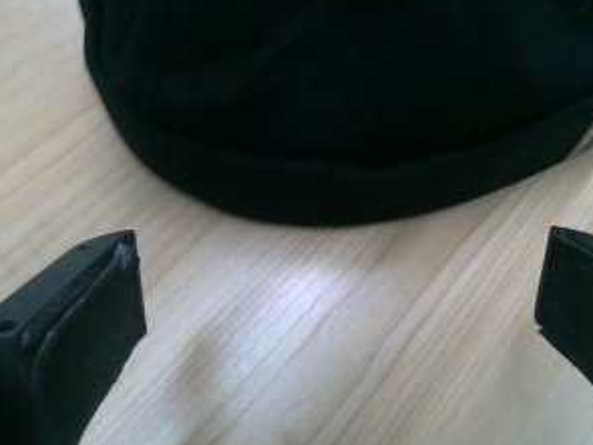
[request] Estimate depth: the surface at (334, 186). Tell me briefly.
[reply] I'd estimate 13.0 centimeters.
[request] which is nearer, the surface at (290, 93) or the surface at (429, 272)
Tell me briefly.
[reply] That's the surface at (290, 93).
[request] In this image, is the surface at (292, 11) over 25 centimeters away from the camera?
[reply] no
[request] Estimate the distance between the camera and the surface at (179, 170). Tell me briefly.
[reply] Somewhere near 14.1 centimeters.
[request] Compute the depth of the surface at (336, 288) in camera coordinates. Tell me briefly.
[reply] That's 14.0 centimeters.
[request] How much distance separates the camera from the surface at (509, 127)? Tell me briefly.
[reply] 13.3 centimeters or so.
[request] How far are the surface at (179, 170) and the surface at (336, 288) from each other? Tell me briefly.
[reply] 6.3 centimeters
